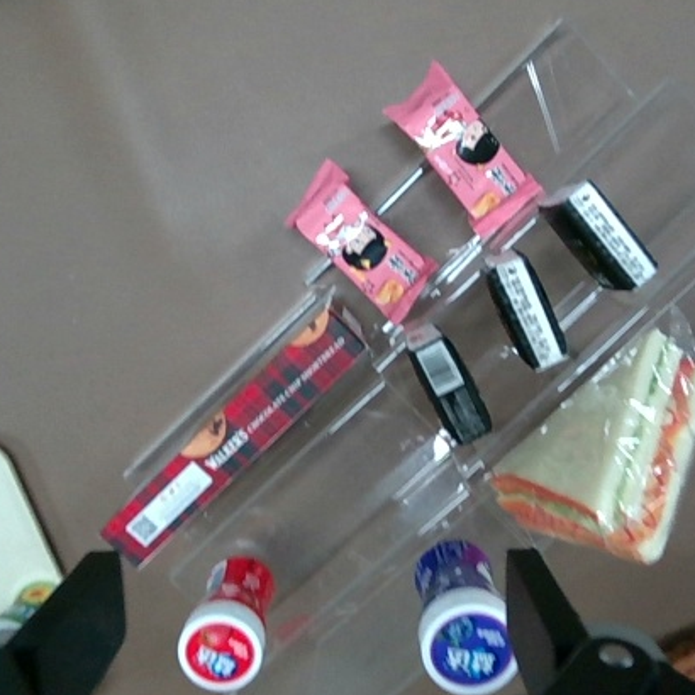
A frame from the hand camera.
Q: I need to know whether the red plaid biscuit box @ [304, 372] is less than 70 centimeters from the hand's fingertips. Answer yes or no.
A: yes
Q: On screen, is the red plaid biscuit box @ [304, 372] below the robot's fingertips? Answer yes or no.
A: no
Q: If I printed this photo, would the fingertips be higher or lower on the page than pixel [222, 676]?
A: higher
